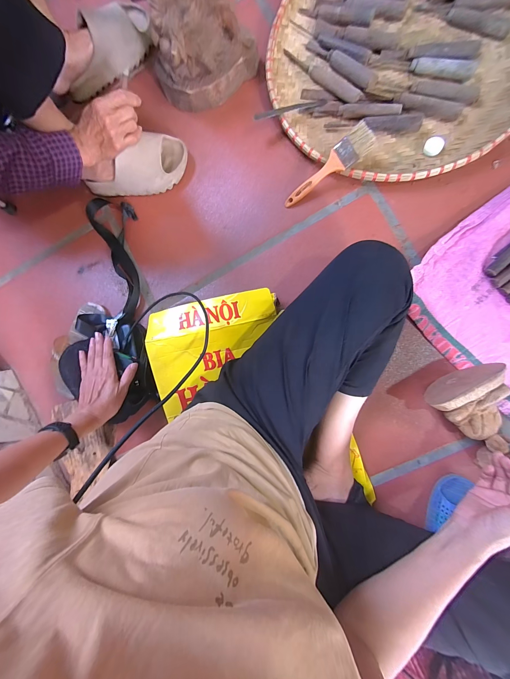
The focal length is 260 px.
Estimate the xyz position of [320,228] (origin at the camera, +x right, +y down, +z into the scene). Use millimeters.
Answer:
(131, -223, 515)

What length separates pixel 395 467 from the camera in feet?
1.62

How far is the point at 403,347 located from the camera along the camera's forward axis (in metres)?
0.49

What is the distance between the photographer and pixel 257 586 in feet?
0.65

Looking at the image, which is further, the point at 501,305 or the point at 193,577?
the point at 501,305

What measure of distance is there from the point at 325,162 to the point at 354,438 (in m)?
0.53

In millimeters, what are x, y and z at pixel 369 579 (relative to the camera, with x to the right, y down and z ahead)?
(168, 352, 377)

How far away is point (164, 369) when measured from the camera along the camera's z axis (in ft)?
1.68

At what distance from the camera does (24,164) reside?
1.400 feet

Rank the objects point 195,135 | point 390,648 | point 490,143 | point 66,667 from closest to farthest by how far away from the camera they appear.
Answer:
point 66,667, point 390,648, point 490,143, point 195,135

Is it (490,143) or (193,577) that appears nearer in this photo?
(193,577)

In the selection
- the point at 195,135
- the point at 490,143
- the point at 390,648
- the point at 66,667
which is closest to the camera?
the point at 66,667

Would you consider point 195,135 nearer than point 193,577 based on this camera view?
No

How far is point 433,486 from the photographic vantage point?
18.96 inches

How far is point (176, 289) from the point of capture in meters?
0.57

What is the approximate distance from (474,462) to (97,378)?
70.5cm

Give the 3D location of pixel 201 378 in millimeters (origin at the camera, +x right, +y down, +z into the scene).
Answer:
(-109, 79, 527)

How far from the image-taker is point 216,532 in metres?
0.19

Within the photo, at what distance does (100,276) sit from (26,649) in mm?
617

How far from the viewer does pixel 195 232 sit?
0.56 m

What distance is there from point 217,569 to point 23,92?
0.64 meters

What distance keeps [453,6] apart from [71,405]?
104.1 cm

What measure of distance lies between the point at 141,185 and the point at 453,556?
82.8 centimetres
